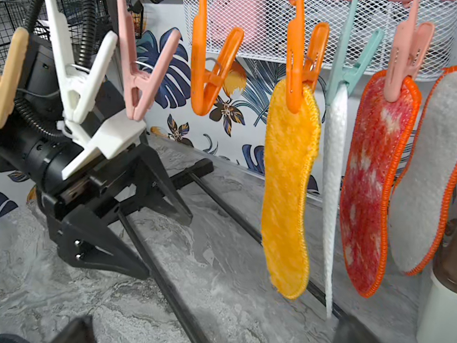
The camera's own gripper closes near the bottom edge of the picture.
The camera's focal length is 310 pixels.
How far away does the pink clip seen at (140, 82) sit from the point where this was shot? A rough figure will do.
8 inches or so.

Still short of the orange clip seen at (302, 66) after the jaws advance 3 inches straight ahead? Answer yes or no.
yes

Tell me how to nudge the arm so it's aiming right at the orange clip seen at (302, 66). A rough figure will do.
Move the gripper 2 inches to the right and 2 inches up.

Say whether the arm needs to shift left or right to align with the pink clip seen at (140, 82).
Left!

